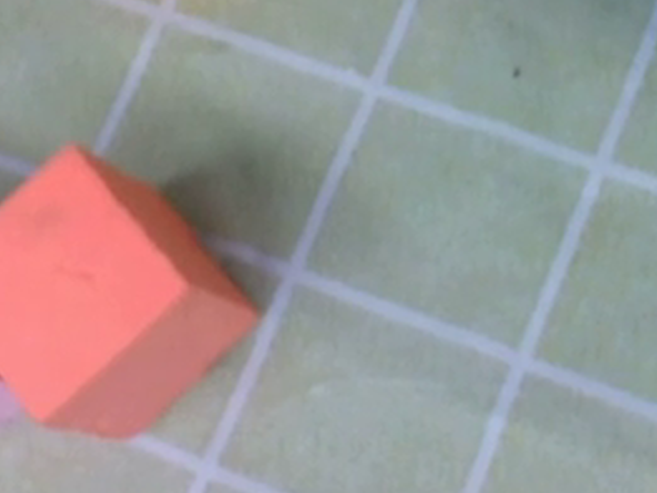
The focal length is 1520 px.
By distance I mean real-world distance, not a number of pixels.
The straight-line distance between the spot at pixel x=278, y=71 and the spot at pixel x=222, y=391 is 6.4 cm.
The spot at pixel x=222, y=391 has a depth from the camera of 29.1 cm.
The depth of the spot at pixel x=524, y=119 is 28.9 cm.
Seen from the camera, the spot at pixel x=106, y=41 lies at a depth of 31.6 cm.
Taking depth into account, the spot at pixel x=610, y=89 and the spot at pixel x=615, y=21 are 1.4 cm apart.
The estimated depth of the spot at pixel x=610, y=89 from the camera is 28.5 cm.
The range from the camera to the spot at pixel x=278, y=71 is 30.4 cm.
